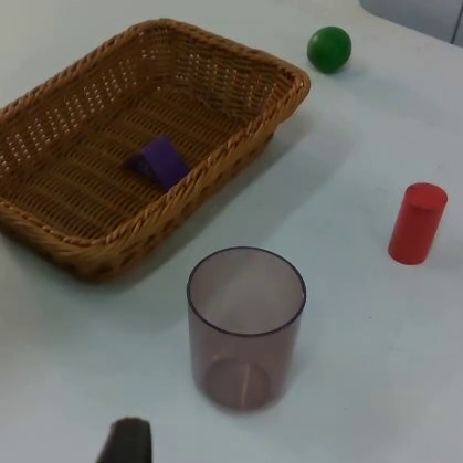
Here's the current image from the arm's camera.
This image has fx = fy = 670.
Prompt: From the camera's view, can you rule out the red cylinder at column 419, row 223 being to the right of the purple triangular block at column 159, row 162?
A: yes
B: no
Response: B

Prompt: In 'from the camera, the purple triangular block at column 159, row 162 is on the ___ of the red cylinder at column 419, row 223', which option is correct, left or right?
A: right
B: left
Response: B

